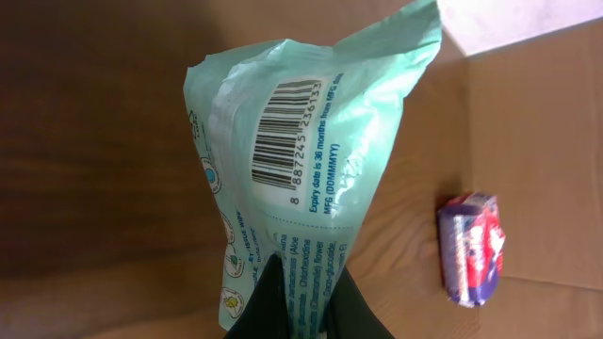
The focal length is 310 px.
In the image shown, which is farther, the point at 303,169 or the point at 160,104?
the point at 160,104

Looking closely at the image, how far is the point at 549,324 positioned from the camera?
499 mm

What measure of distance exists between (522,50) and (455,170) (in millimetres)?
265

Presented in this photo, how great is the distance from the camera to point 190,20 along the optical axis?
0.540 ft

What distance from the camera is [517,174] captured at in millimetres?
538

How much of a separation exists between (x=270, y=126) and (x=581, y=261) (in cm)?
62.5

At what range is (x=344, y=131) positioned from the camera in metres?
0.070

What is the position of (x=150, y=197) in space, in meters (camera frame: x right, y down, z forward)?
(-0.070, 0.014, 0.143)

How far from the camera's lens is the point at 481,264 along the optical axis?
0.392 metres

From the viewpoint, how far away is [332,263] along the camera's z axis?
73 mm

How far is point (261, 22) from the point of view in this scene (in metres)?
0.203

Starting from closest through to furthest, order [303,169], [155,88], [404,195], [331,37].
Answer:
[303,169] < [155,88] < [331,37] < [404,195]

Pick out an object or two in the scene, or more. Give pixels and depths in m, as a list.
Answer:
- mint-green wipes pack [324,112]: 0.071 m
- black barcode [281,127]: 0.075 m

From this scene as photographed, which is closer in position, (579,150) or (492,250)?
(492,250)

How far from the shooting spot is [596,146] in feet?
1.552

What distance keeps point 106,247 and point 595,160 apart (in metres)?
0.645

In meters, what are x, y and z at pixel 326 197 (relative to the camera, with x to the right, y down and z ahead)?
(0.006, 0.007, 0.071)
